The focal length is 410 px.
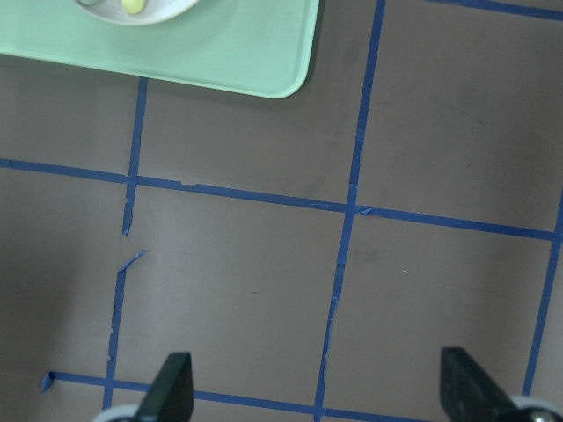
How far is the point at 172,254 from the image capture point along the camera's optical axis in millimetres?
459

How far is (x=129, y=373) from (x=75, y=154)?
0.256 meters

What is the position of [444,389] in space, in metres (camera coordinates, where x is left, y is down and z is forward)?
(-0.057, 0.062, 0.143)

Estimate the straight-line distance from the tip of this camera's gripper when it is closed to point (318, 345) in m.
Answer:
0.324

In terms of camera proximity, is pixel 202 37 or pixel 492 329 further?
pixel 492 329

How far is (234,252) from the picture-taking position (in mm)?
459

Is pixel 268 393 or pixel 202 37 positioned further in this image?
pixel 268 393

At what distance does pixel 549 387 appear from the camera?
0.474 m

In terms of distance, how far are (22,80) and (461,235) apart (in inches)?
20.19

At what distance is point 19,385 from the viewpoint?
47.1 centimetres

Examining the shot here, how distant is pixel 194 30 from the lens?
1.434 feet

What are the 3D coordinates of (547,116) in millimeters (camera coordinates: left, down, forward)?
(-292, -106, 447)

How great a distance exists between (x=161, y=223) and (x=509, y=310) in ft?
1.338

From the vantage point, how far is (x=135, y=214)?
1.493 ft

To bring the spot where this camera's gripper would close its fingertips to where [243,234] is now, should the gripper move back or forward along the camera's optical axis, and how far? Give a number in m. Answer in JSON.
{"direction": "forward", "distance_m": 0.297}

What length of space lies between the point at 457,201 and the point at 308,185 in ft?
0.551

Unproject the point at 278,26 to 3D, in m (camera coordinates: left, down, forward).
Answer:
(0.005, -0.199, 0.437)

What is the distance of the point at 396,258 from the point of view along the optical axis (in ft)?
1.511

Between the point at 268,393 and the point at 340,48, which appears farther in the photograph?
the point at 268,393

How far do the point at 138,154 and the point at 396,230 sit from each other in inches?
11.74

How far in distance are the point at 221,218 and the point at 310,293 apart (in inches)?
5.19

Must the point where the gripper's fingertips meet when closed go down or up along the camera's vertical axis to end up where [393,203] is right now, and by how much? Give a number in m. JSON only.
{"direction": "up", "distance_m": 0.068}

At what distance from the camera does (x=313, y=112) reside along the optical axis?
447 mm

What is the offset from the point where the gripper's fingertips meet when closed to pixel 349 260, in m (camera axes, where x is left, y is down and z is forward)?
(-0.063, -0.003, 0.300)

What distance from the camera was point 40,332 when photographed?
466mm
